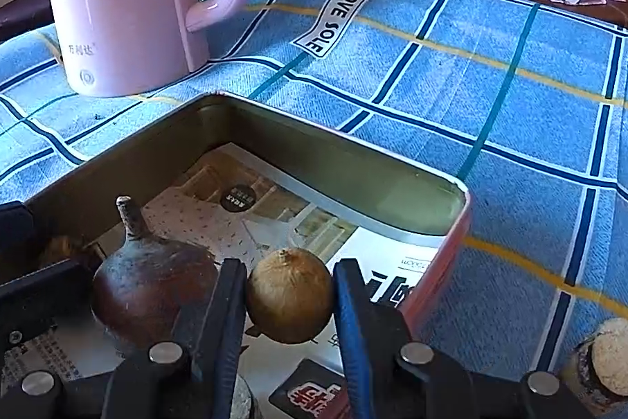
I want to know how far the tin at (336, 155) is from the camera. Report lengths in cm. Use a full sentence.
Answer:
The range from the camera to the tin at (336, 155) is 19.4 centimeters.
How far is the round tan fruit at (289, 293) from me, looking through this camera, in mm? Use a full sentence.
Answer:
From where the picture was taken, the round tan fruit at (289, 293) is about 105 millimeters away.
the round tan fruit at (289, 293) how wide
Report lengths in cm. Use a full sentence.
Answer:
The round tan fruit at (289, 293) is approximately 2.3 centimeters in width.
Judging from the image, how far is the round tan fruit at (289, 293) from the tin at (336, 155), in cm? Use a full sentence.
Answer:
Going straight from the round tan fruit at (289, 293) to the tin at (336, 155) covers 9.9 centimeters.
